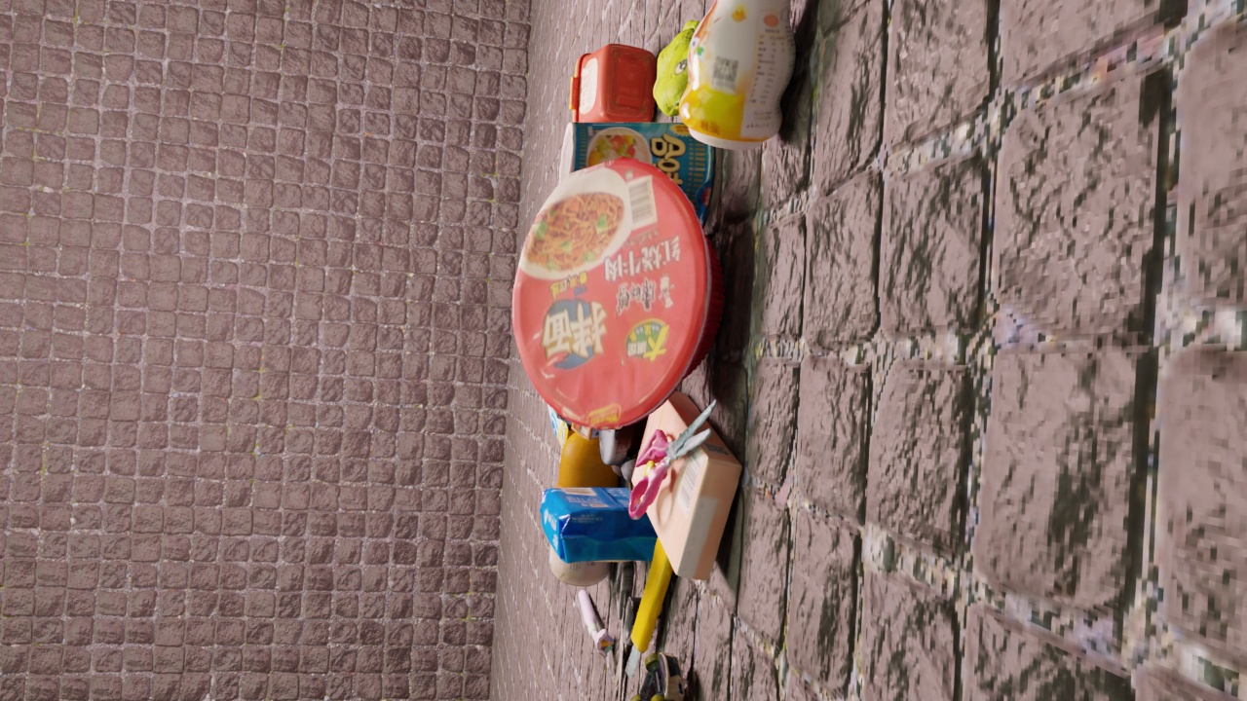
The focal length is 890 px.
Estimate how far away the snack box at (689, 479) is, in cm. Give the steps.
Endpoints: (676, 393), (704, 580)
Physical size ~ 13.7 cm
Apparent size = sqrt((704 - 676)**2 + (580 - 393)**2) = 189 px
Depth = focal length * physical size / apparent size = 890 * 13.7 / 189 = 64.5 cm
